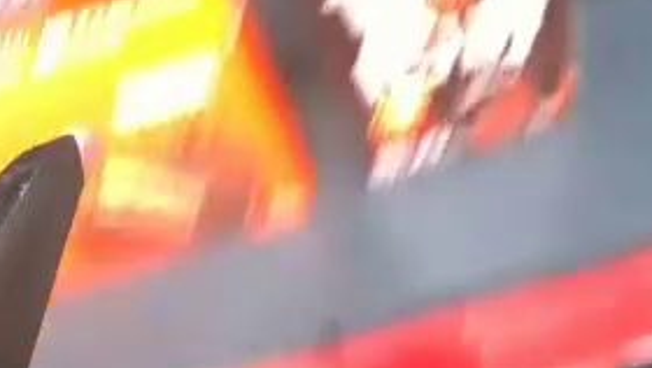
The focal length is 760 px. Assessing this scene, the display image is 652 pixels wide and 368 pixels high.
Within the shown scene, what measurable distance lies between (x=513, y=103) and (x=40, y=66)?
0.17 m

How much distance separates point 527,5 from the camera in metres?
0.26

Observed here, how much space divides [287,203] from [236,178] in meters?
0.03

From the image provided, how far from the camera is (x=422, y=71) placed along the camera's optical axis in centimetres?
27.3

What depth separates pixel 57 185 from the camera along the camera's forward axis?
10.7cm

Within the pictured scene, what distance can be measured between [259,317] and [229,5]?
11.7 centimetres

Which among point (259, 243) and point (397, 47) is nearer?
point (397, 47)

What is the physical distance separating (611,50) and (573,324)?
12.8 centimetres

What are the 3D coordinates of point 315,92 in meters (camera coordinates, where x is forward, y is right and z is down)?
(0.355, -0.006, -0.043)

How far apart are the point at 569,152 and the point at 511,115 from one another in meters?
0.03

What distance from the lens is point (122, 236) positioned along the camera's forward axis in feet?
1.00

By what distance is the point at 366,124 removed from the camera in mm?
288

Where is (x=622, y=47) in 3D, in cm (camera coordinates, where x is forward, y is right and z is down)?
(33.4, 12.9, -5.9)

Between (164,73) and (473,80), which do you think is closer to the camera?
(164,73)

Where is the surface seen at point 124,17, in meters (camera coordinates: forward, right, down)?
(0.251, -0.067, -0.055)

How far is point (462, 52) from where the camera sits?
0.27 m

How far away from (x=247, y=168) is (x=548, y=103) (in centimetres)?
12.2

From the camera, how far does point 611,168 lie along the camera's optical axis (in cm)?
29.5

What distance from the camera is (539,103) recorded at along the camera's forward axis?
0.30m

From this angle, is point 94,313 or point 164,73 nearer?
point 164,73

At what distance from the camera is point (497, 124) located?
0.993 feet
